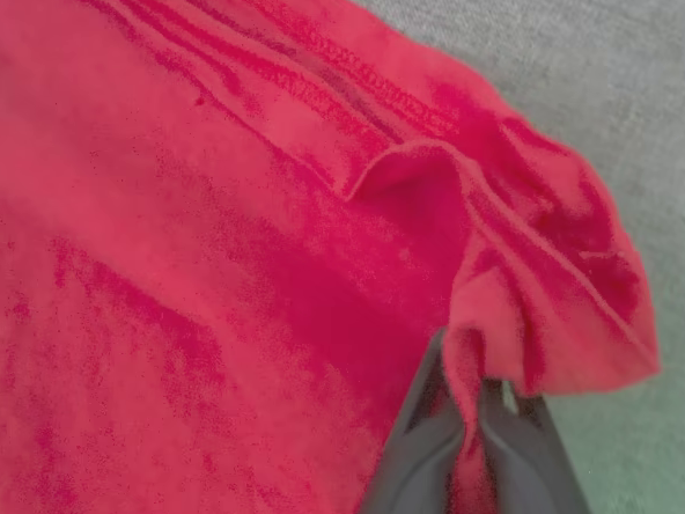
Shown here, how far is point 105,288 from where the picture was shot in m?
0.16

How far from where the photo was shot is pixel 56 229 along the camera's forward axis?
169 millimetres

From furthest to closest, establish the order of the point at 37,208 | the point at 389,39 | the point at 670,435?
the point at 37,208
the point at 389,39
the point at 670,435

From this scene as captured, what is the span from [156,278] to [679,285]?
0.431 ft

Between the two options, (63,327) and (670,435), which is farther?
(63,327)

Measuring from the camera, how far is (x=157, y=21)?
170 mm

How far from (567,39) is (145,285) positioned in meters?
0.13

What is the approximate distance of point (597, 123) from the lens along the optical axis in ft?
0.46

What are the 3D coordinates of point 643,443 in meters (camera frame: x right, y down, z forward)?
(0.071, 0.045, 0.126)

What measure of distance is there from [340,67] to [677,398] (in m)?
0.12

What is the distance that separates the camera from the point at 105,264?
164 mm

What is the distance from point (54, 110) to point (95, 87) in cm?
1.3

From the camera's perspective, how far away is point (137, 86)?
0.17 m

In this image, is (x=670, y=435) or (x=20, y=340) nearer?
(x=670, y=435)

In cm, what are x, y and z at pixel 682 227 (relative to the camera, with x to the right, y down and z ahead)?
(8.5, -0.7, 13.0)

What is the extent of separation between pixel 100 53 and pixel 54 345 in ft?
0.27

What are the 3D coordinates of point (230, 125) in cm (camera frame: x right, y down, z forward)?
(-2.9, -3.5, 16.2)

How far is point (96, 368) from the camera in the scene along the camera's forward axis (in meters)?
0.16

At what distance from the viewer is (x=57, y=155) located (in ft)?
0.57

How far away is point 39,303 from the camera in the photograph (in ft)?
0.55

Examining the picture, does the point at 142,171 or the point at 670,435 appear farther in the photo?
the point at 142,171

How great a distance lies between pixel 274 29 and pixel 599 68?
0.291 ft

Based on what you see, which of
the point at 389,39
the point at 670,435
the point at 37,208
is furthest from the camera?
the point at 37,208
